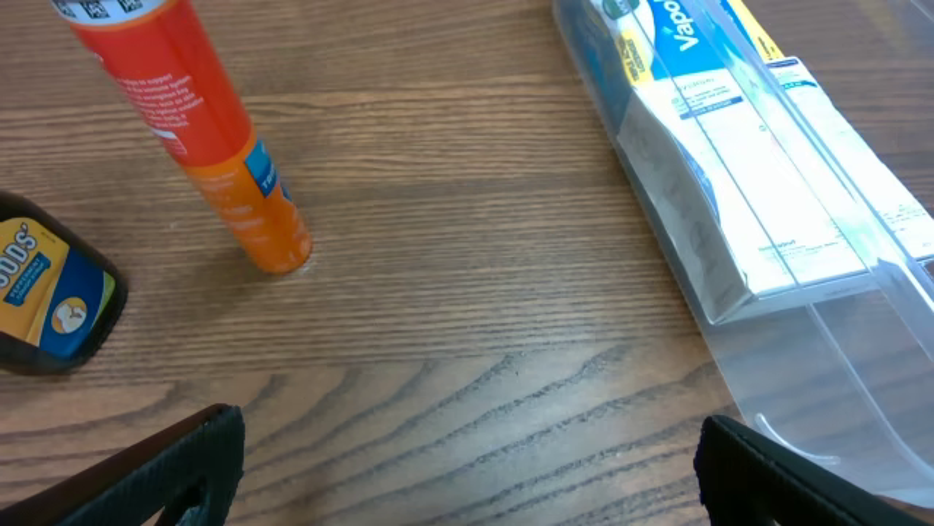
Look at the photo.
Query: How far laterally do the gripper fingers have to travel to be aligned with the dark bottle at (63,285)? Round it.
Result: left 6 inches
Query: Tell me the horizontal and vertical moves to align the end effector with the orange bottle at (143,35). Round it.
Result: left 3 inches; up 3 inches
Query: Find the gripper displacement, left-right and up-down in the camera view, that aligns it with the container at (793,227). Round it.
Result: right 5 inches; up 0 inches
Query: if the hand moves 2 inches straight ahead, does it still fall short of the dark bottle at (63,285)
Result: yes
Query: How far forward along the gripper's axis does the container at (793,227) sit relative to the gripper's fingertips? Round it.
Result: about 4 inches
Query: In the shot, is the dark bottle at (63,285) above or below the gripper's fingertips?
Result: above
